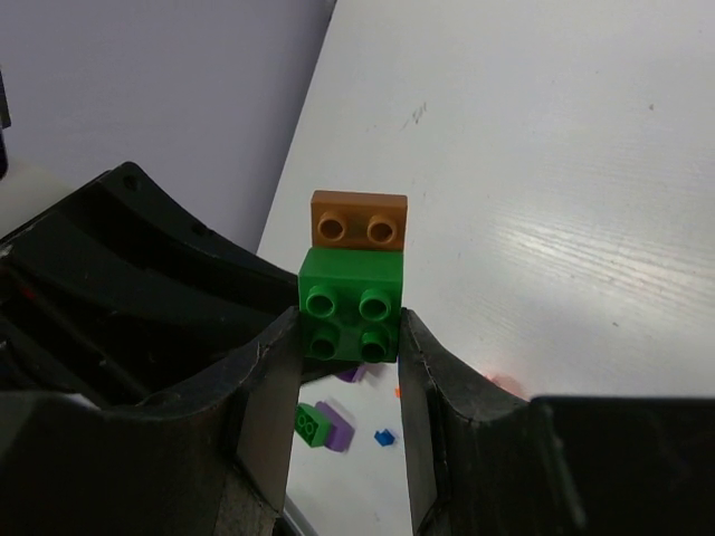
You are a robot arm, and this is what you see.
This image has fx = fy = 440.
Prompt: Determine whether the green brick at column 349, row 287 is narrower than 5.4 centimeters. Yes or no?
Response: yes

Prompt: Is it the green brick at column 349, row 287 or the purple brick at column 339, row 440 that's closer to the camera?
Response: It's the green brick.

